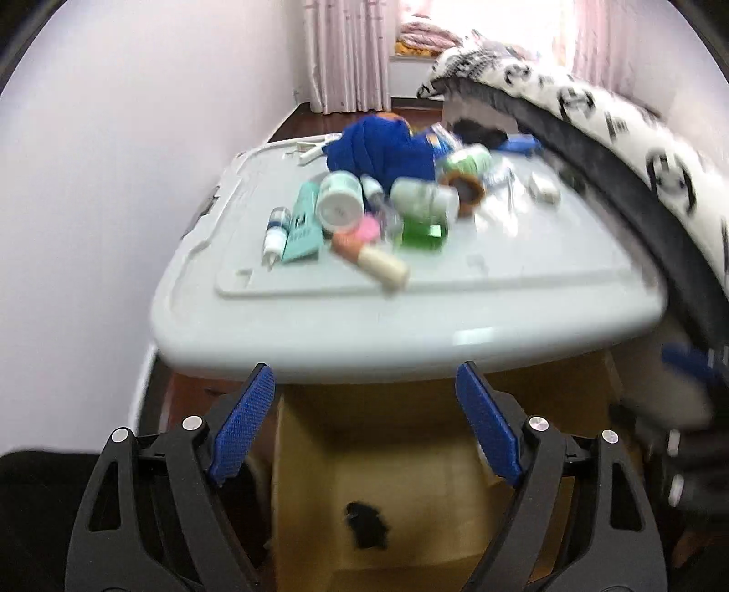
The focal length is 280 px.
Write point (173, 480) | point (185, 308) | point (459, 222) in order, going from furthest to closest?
point (459, 222)
point (185, 308)
point (173, 480)

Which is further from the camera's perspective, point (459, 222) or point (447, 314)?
point (459, 222)

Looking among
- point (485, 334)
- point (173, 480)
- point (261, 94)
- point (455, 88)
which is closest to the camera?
point (173, 480)

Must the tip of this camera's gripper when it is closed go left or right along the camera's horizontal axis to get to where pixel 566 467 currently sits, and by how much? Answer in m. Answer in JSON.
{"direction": "right", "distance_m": 0.056}

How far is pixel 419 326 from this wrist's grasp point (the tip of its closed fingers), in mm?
94

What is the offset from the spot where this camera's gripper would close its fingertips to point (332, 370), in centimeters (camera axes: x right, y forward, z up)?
(-2.5, 6.3, -1.9)

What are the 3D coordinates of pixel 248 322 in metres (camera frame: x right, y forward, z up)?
(-0.100, 0.221, -0.022)

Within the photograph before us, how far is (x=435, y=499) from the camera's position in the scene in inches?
15.08

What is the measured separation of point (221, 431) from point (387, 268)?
0.187 m

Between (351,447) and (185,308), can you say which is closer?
(185,308)

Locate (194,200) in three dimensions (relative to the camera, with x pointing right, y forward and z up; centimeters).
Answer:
(-49.9, 66.8, 27.6)

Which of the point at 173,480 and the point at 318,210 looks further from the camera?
the point at 318,210

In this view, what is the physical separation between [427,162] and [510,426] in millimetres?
293

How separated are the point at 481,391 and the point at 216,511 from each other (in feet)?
0.281

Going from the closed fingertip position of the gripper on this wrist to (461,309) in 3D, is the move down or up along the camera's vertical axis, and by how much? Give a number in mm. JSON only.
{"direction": "up", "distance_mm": 23}

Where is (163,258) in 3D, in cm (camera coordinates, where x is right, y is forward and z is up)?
(-49.7, 54.9, 9.0)

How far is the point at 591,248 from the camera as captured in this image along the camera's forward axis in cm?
27.1

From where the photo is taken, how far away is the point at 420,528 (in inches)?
13.80

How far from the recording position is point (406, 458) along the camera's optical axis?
435mm

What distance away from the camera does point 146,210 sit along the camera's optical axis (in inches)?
18.50

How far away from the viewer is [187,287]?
249 mm

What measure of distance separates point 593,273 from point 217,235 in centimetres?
44.8

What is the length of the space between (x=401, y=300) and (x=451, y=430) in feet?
1.161

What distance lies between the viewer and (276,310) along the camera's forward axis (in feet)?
0.749

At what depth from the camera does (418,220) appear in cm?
27.1

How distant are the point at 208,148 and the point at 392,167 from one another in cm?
74.2

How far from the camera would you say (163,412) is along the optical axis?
1.560ft
